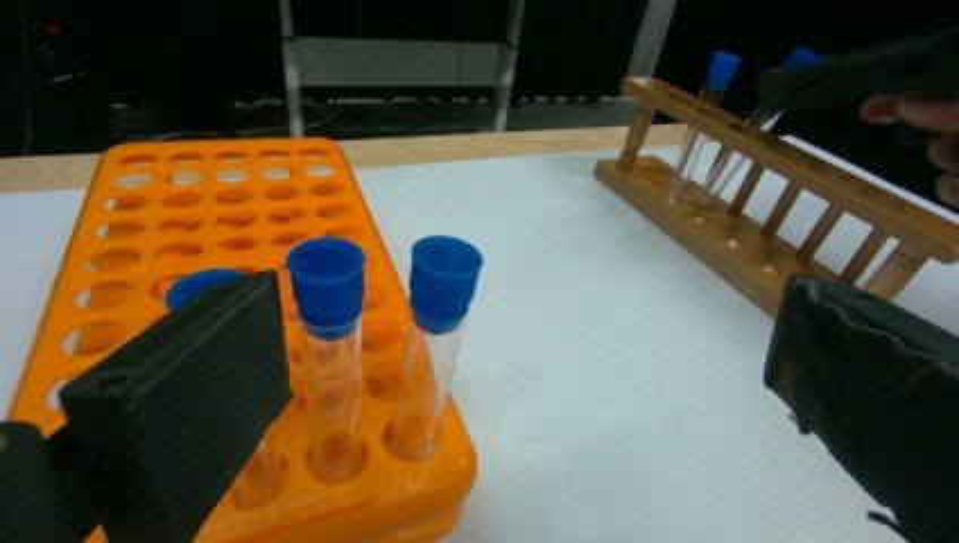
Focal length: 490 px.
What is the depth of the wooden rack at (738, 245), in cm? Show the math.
Real size ≈ 21.5 cm
Edge pixels: (623, 152), (901, 288)
Size in pixels = √((901 - 623)² + (288 - 152)²) = 309 px
Distance from the camera = focal length · real size / size in pixels = 490 · 21.5 / 309 = 34.1 cm
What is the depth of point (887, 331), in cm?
6.5
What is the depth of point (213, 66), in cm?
140.3
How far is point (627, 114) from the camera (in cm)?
261.1
